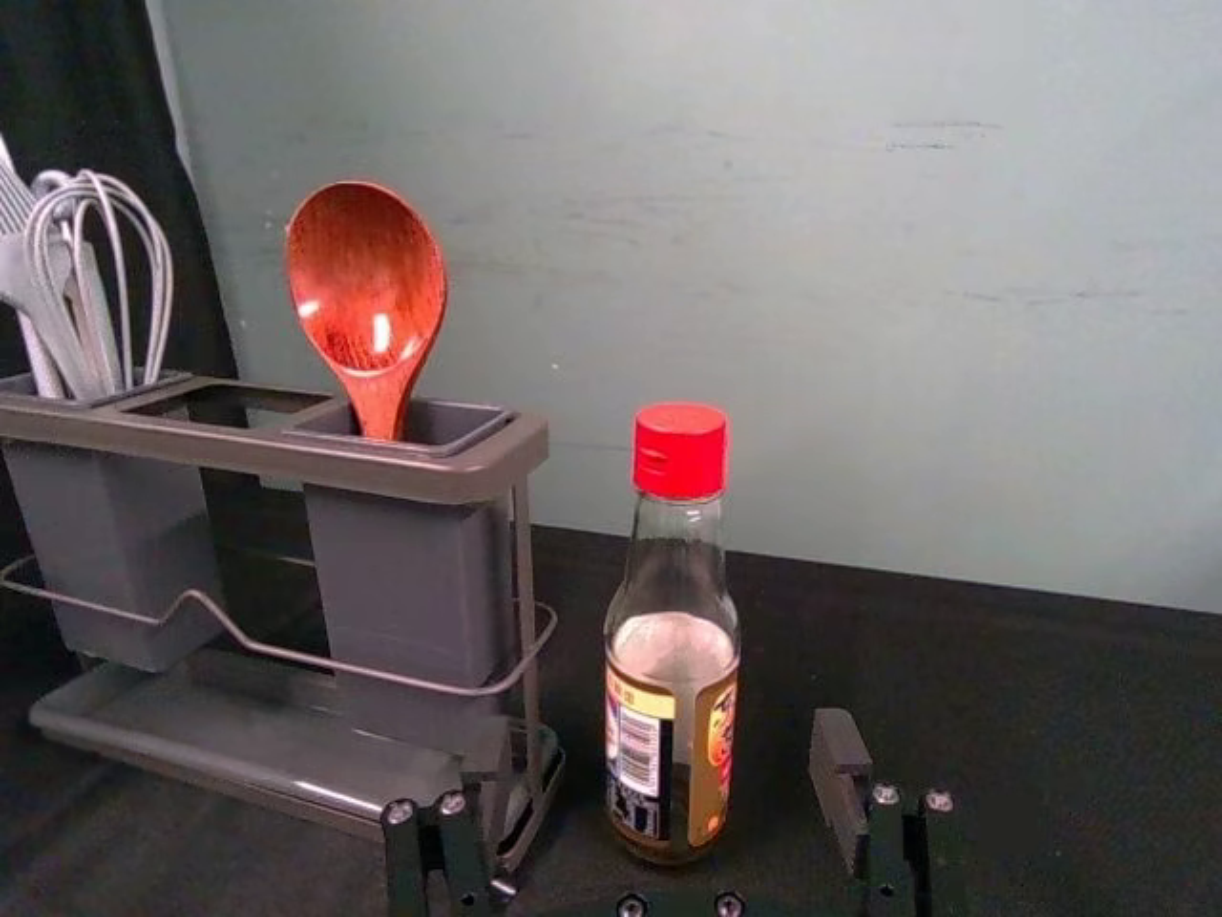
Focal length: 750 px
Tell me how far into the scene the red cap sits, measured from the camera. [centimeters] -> 22.2 centimeters
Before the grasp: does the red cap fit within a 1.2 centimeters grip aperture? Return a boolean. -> false
